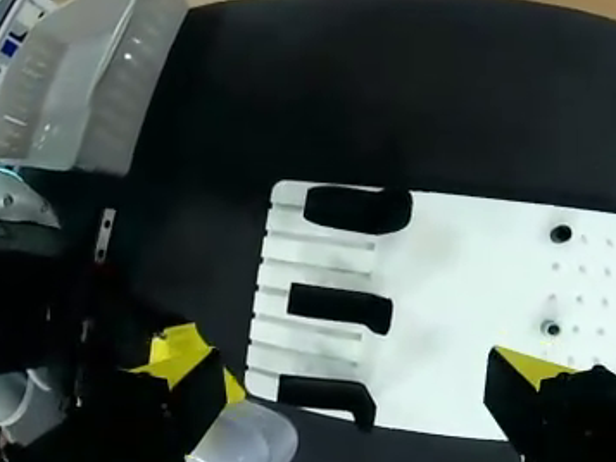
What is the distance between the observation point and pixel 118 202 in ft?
1.096

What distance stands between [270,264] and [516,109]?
208 mm

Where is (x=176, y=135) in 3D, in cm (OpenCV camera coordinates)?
(-12.5, -8.7, 31.8)

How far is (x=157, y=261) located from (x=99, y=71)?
0.177 meters

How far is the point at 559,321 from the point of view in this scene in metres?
0.183

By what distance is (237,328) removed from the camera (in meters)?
0.268

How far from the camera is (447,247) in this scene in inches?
8.49

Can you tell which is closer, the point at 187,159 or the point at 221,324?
the point at 221,324

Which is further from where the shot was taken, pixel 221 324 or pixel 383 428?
pixel 221 324

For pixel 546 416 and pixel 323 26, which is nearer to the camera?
pixel 546 416

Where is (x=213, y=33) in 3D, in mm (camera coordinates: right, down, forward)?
(-105, -201, 330)

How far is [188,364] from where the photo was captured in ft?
0.308

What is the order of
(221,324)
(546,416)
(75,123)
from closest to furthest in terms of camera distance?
(546,416)
(221,324)
(75,123)

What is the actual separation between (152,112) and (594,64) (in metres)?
0.406

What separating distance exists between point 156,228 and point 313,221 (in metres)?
0.165

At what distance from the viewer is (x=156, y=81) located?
34.3cm

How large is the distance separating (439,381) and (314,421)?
9.4cm

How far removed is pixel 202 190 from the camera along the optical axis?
297 mm

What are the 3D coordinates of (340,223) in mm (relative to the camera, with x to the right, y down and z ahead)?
(20, -5, 219)

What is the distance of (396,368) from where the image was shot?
0.215 metres

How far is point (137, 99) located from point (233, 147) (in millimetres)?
133

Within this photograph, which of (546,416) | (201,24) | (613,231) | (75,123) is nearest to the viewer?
(546,416)

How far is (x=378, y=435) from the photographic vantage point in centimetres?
21.9
